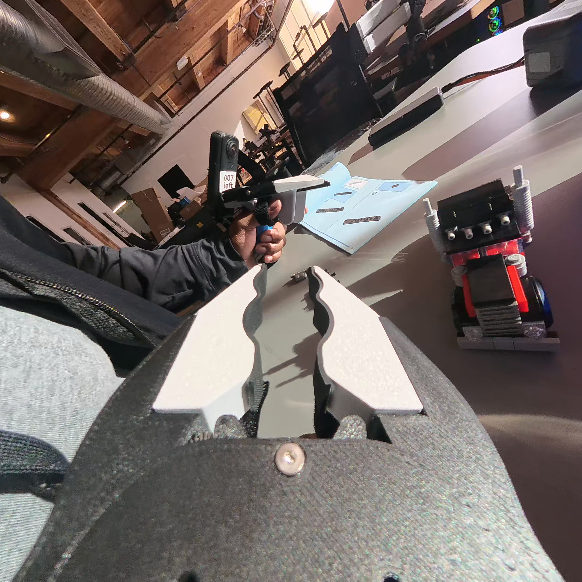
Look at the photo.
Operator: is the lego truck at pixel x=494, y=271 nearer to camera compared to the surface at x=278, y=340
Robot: yes
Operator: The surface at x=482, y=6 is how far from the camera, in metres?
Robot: 0.814 m
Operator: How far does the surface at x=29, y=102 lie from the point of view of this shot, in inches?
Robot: 149.2 in
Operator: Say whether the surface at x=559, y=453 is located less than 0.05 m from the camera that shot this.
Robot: no
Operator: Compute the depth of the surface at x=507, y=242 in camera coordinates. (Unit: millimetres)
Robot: 127 mm
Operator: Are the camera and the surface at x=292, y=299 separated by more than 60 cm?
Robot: no
